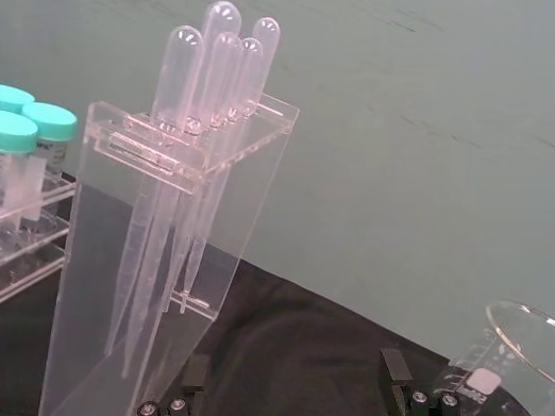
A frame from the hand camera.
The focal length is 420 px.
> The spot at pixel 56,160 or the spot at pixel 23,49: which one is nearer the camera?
spot at pixel 56,160
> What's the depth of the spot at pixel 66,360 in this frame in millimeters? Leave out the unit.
190
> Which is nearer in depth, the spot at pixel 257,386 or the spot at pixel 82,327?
spot at pixel 82,327
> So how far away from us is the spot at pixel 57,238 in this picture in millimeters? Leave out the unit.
342
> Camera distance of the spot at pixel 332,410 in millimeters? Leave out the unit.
314
